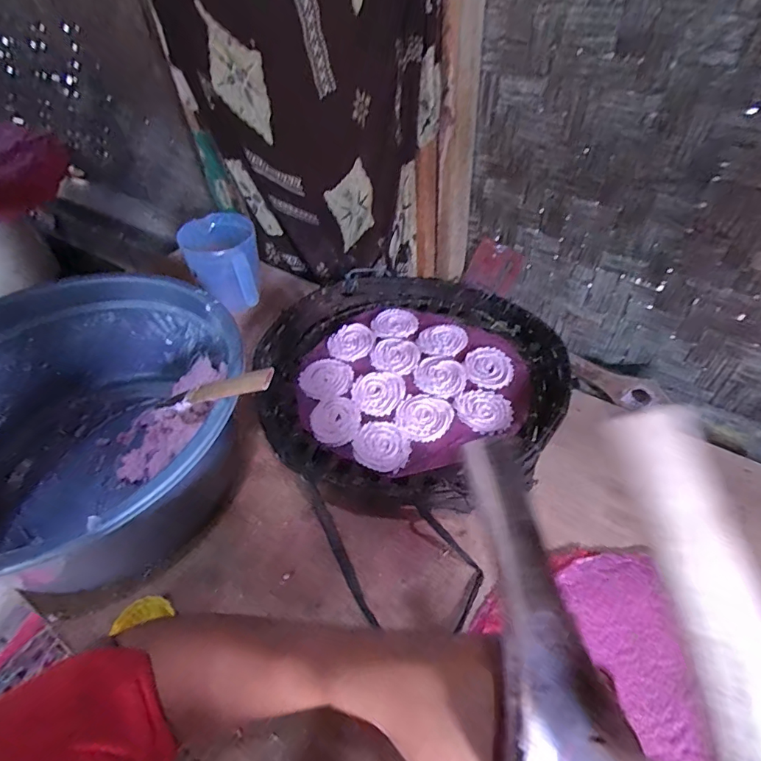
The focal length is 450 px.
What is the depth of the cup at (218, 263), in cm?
80.0
